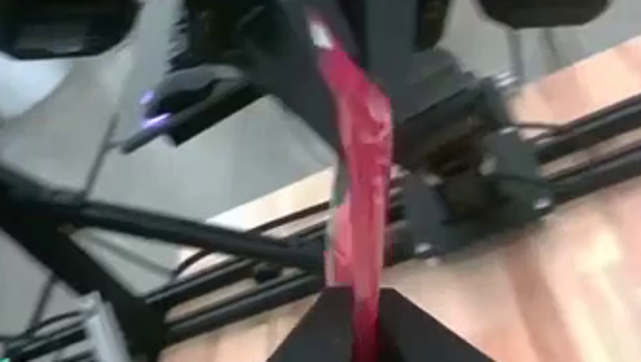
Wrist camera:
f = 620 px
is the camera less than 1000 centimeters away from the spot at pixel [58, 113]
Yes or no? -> Yes.
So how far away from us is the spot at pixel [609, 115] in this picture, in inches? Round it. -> Its depth is about 22 inches.
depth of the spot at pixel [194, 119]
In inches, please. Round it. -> That's 36 inches.
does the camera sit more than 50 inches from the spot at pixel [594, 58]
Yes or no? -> No.
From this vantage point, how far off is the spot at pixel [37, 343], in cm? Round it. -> The depth is 75 centimeters.
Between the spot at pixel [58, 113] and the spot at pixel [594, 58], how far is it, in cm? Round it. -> Approximately 400 centimeters.
